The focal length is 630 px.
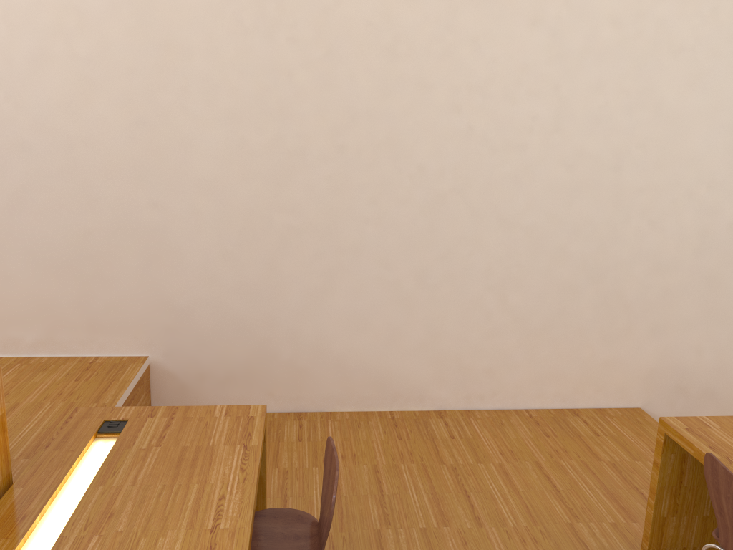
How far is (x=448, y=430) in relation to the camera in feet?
12.5

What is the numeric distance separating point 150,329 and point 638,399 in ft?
10.4

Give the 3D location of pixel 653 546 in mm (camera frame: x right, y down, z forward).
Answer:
(1229, 1162, 2722)

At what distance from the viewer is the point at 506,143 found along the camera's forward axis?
12.3ft

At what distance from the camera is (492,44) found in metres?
3.62

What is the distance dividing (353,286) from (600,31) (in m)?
2.06

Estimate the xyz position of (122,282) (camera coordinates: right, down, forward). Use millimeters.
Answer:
(-1421, 44, 3701)

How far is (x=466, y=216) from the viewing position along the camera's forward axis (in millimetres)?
3820

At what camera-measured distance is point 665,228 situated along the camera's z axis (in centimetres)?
396

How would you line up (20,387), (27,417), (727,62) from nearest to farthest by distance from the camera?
(27,417)
(20,387)
(727,62)

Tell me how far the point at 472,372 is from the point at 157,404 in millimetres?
1965

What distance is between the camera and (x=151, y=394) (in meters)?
3.87

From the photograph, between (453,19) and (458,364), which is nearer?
(453,19)

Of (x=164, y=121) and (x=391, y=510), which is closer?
(x=391, y=510)

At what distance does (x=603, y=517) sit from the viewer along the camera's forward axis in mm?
2967

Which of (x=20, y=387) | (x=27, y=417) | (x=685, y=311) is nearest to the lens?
(x=27, y=417)

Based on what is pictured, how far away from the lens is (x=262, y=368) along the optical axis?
3.90 m

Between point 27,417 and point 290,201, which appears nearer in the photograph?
point 27,417

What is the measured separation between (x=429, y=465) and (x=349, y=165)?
1729 mm

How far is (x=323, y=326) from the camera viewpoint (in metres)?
3.88

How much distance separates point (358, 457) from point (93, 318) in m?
1.75

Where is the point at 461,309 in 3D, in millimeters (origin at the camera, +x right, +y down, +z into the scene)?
(590, 211, 3947)

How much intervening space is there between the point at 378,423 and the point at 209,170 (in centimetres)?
180
